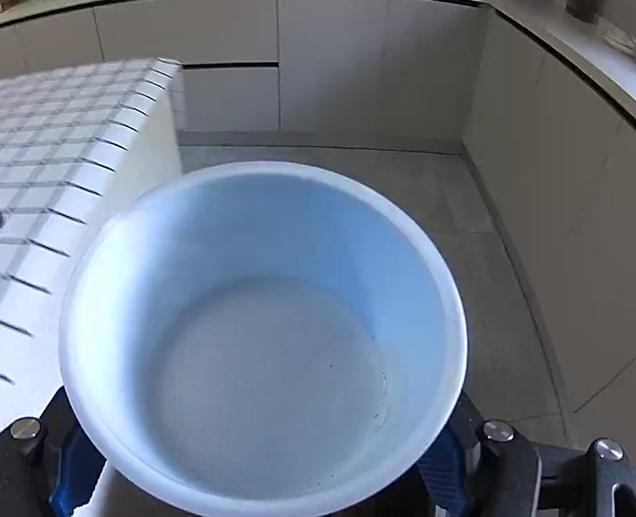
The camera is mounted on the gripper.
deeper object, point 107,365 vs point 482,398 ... Point 482,398
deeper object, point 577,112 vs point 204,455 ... Point 577,112
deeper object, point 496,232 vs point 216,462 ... Point 496,232
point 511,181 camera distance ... 55.3 inches
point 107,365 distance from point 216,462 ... 1.5 inches
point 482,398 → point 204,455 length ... 47.1 inches
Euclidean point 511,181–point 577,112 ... 18.4 inches
